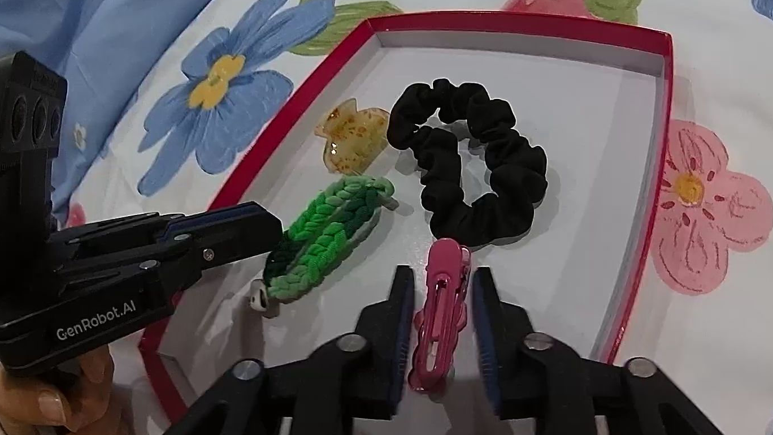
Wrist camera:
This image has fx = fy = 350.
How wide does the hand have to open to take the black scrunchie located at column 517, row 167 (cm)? I'd put it at 4.8 cm.
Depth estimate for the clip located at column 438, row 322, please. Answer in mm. Its depth is about 121 mm.
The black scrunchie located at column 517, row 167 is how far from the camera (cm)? The camera is 13.9 cm from the black scrunchie located at column 517, row 167.
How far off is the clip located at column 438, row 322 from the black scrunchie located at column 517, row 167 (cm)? I'd say 6.8 cm.
